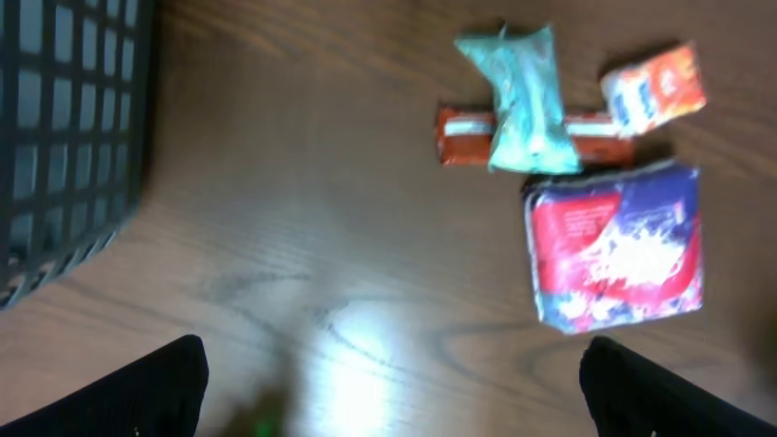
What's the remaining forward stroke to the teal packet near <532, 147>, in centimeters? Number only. 21.3
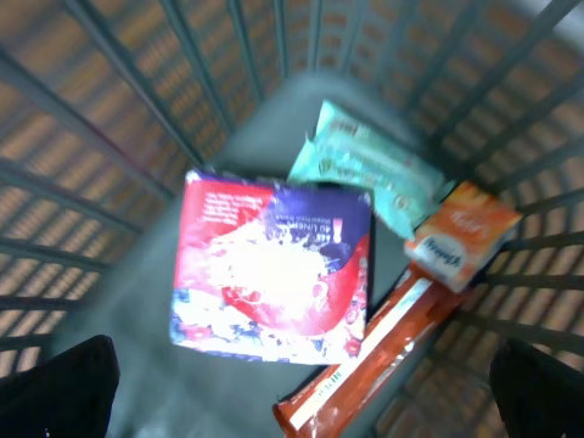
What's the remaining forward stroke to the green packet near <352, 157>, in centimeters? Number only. 22.3
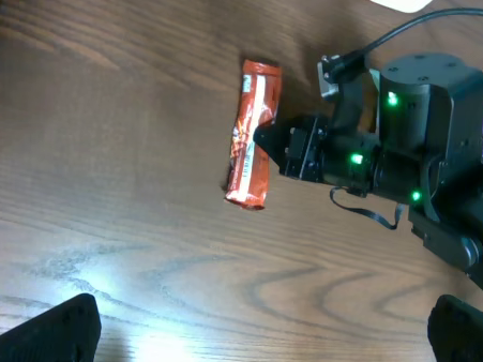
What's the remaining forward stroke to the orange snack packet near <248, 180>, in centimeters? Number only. 29.5
